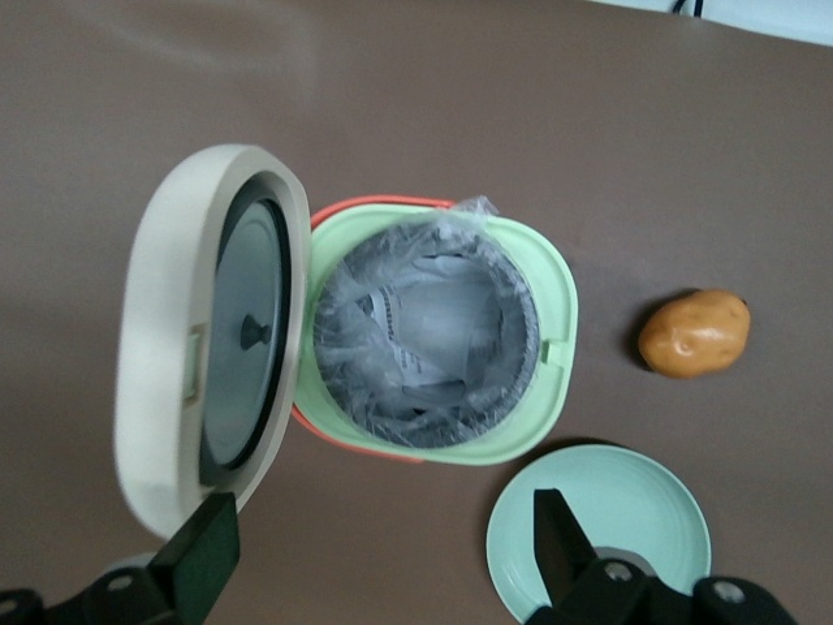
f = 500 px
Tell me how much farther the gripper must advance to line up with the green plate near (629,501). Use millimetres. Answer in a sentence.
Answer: The along-axis distance from the fingertips to the green plate near (629,501) works out to 289 millimetres.
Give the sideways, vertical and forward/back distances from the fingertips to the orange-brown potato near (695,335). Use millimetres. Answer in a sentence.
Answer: Measured from the fingertips in the gripper frame, the orange-brown potato near (695,335) lies 230 millimetres to the right, 3 millimetres up and 254 millimetres forward.
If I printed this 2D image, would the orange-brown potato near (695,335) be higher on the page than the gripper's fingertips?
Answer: Yes.
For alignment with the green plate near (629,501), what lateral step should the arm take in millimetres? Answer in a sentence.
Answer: Relative to the jaws, the side-to-side position of the green plate near (629,501) is 200 millimetres to the right.
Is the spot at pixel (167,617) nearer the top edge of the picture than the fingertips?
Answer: No.
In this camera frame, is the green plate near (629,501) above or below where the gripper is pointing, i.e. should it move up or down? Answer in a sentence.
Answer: In image space, the end effector points at the green plate near (629,501) after moving down.
